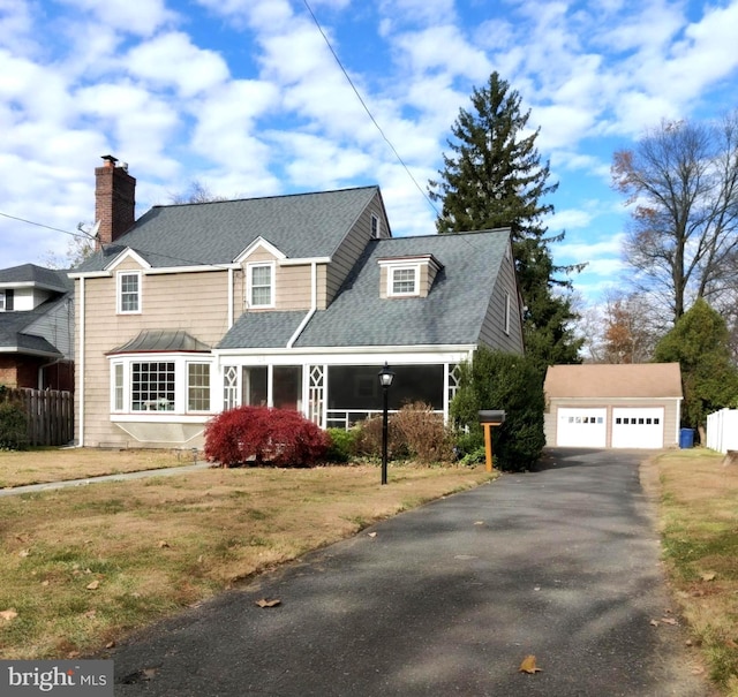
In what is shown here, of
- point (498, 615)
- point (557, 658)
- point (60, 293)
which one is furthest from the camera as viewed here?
point (60, 293)

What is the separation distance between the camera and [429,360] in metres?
17.9

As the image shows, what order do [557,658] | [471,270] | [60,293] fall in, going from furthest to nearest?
[60,293] > [471,270] > [557,658]

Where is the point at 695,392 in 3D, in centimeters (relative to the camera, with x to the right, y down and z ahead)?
(1655, 222, 3431)

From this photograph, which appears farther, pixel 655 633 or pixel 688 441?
pixel 688 441

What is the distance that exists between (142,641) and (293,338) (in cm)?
1513

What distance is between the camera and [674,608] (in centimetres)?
522

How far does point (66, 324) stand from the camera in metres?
26.7

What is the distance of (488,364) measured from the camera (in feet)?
53.2

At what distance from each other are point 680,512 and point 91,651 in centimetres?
836

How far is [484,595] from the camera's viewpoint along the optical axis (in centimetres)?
551

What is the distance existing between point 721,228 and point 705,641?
40588 millimetres

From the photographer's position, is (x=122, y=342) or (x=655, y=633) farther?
(x=122, y=342)

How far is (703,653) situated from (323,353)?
1517 cm

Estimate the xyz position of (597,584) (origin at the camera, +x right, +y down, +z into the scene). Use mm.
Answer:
(1986, 2051, 5879)

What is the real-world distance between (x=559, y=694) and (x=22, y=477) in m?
12.0

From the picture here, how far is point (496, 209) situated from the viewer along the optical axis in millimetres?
42750

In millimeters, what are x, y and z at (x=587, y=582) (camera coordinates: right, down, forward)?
(1917, 2054, 5945)

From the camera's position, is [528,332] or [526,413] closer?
[526,413]

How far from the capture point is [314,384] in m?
19.8

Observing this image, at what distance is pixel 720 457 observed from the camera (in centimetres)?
2122

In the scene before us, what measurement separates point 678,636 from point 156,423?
18.6 metres

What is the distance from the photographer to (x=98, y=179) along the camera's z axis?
24078mm
